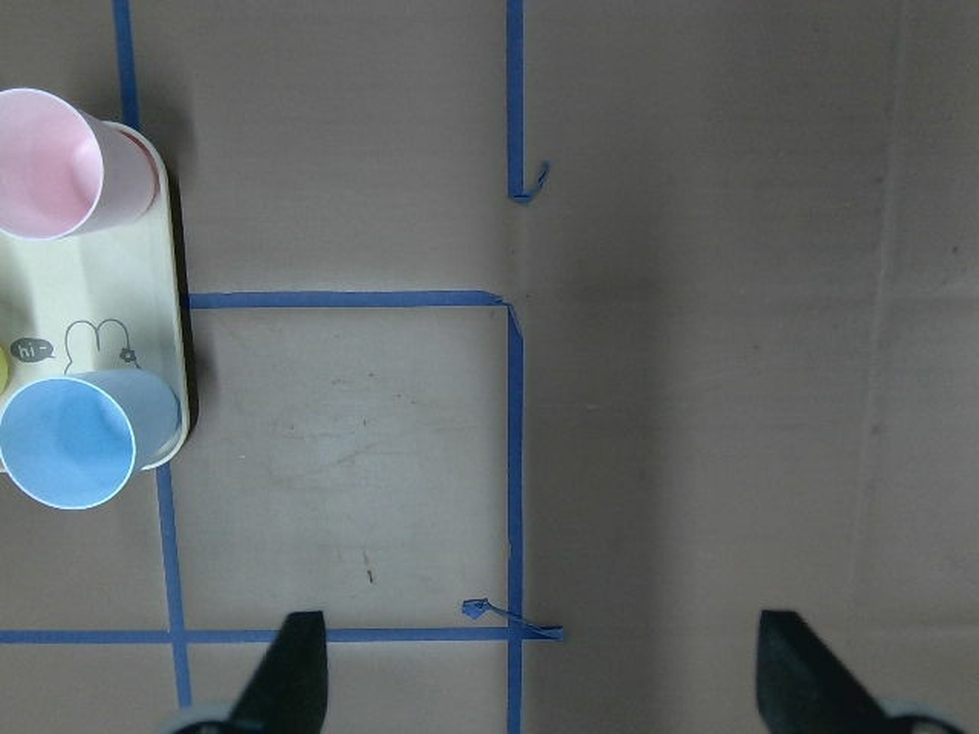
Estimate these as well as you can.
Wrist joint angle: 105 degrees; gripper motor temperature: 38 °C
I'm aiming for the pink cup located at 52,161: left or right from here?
left
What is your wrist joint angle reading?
105 degrees
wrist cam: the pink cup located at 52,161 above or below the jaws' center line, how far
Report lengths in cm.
up: 15.4
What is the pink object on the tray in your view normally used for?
It is normally used for holding drinks.
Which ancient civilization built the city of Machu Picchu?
Machu Picchu was built by the Inca civilization.
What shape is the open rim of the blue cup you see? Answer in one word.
Round
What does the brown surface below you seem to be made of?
It seems to be made of cardboard.
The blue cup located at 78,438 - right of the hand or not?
No
